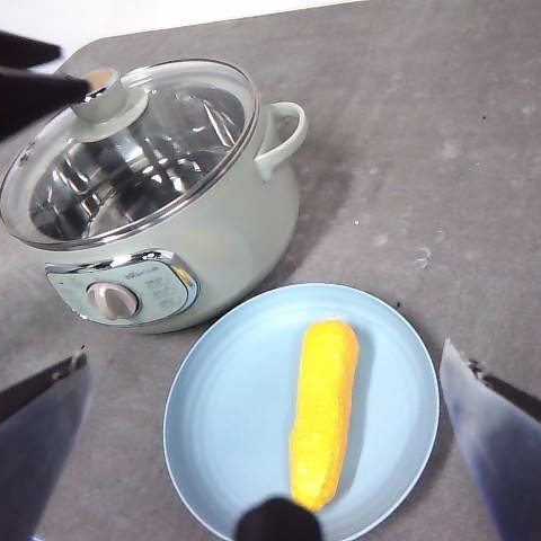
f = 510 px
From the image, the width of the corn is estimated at 1.4 inches.
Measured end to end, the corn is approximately 5.0 inches.
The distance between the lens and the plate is 15.8 inches.
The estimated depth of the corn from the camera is 14.1 inches.
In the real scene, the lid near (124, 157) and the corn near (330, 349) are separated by 12.0 inches, point to point.
